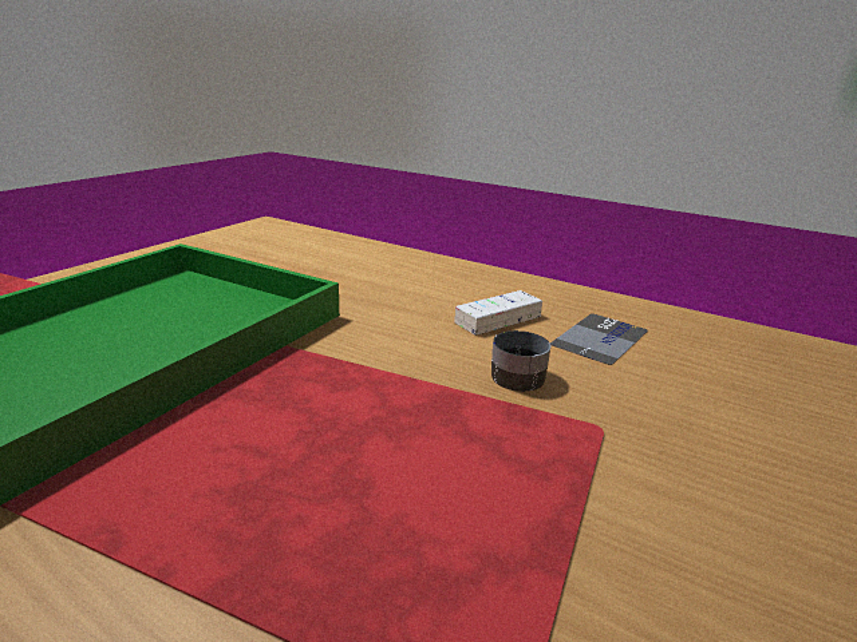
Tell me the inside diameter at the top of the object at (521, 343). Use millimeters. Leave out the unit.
39
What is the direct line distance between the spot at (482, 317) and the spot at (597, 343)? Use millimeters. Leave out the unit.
99
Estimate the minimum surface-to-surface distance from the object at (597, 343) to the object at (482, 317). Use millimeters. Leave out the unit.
32
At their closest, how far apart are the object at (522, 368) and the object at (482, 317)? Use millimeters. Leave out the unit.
53
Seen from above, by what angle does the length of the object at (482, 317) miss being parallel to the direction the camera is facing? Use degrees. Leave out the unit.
55
